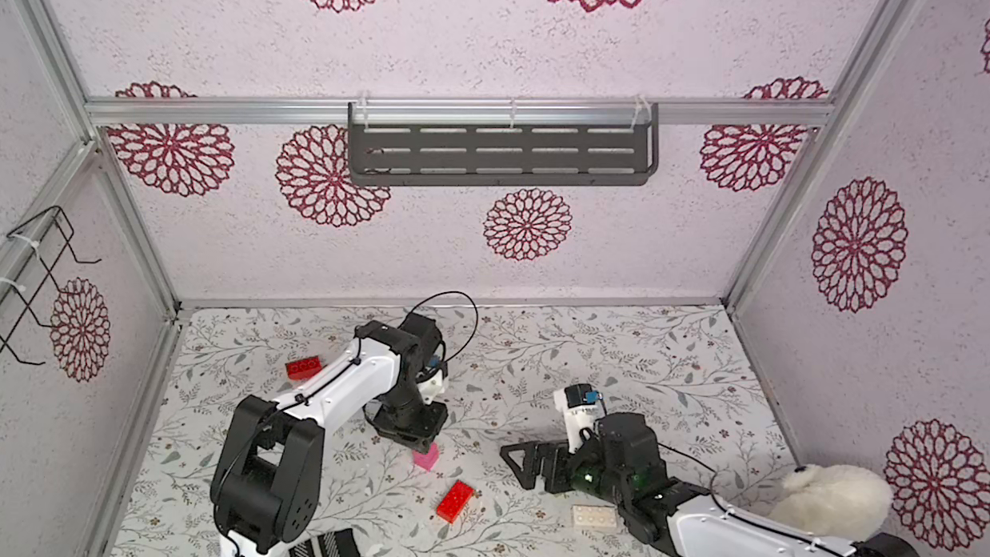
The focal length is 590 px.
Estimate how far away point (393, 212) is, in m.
1.124
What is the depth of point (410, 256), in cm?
120.0
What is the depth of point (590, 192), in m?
1.095
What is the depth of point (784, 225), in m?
1.102
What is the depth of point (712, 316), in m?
1.224
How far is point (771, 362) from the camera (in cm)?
117.7
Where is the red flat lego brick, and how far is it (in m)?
(460, 495), 0.946 m
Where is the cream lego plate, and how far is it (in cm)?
(580, 515), 92.4 cm
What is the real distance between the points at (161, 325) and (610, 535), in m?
0.987
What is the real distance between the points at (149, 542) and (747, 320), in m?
1.221
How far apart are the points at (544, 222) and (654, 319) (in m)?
0.307
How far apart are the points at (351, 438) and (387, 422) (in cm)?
20.6
